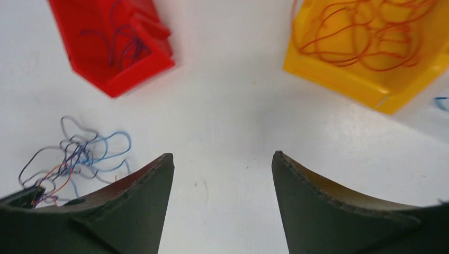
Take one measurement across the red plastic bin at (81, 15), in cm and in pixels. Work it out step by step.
Real span ≈ 12.9 cm
Opposite edges: (67, 53), (160, 21)
Apparent span = √((160 - 67)² + (53 - 21)²) = 98 px
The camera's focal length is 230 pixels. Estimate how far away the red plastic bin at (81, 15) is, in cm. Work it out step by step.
Depth = focal length · real span / apparent span = 230 · 12.9 / 98 = 30.3 cm
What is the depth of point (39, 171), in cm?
46.4
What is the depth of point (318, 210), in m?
0.078
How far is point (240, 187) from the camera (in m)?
0.319
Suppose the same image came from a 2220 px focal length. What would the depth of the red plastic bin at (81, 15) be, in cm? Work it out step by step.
Depth = focal length · real span / apparent span = 2220 · 12.9 / 98 = 292.2 cm
